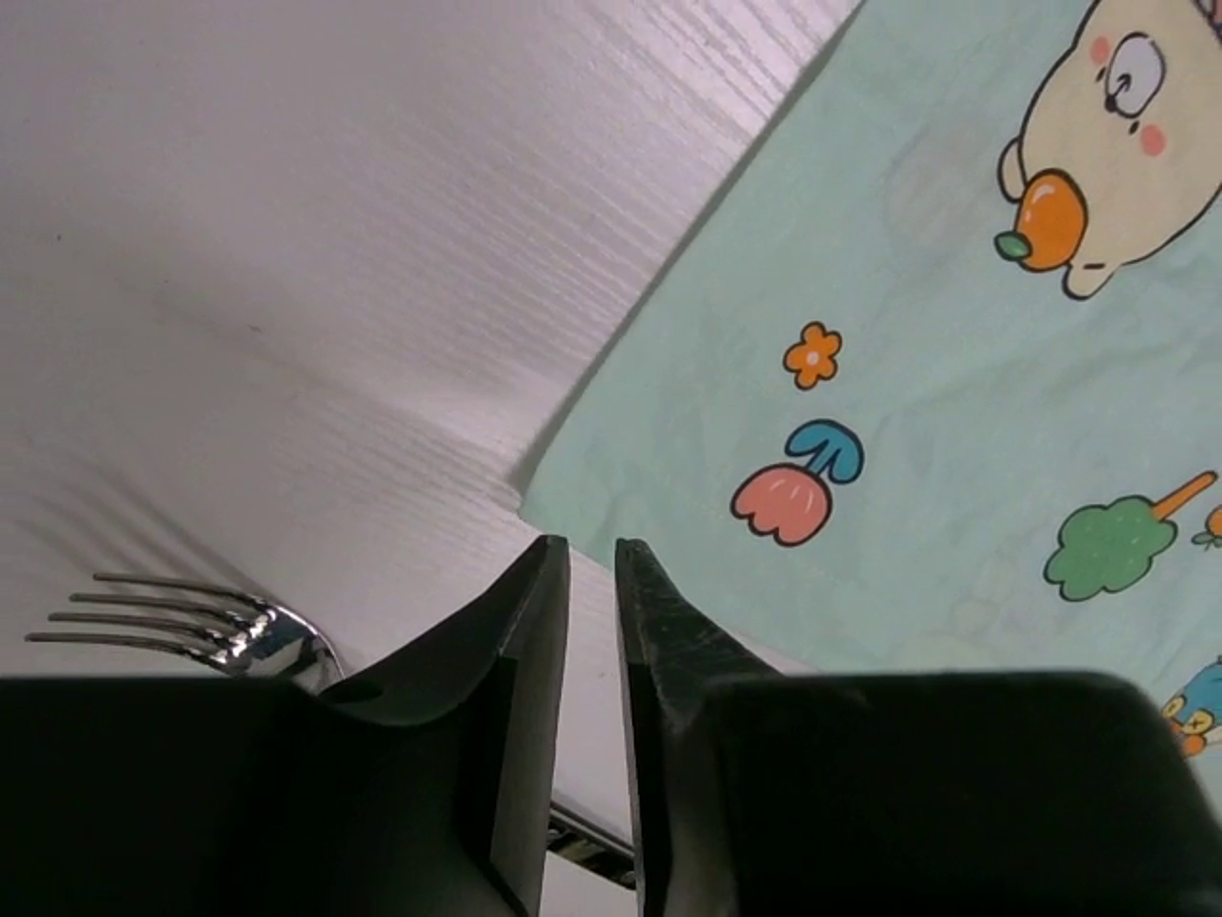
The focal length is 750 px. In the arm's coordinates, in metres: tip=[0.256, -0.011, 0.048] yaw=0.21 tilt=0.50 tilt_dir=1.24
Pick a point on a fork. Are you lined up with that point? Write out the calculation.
Fork: at (243, 635)
Going straight down, the gripper lands at: (548, 464)
Gap right in the image ≈ -0.078 m
Gap up in the image ≈ -0.035 m
Image right, in the arm's axes = (cos(yaw), sin(yaw)) = (cos(0.21), sin(0.21)) = (0.978, 0.208)
Image up, in the arm's axes = (-sin(yaw), cos(yaw)) = (-0.208, 0.978)
Move = gap right × image right + gap up × image up = -0.078 × (0.978, 0.208) + (-0.035) × (-0.208, 0.978) = (-0.069, -0.050) m
New position = tip + move = (0.256, -0.011) + (-0.069, -0.050) = (0.187, -0.061) m
Distance to move = √((-0.069)² + (-0.050)²) = 0.085 m
Lined up (within 0.02 m)? 0.085 ≥ 0.02, so no
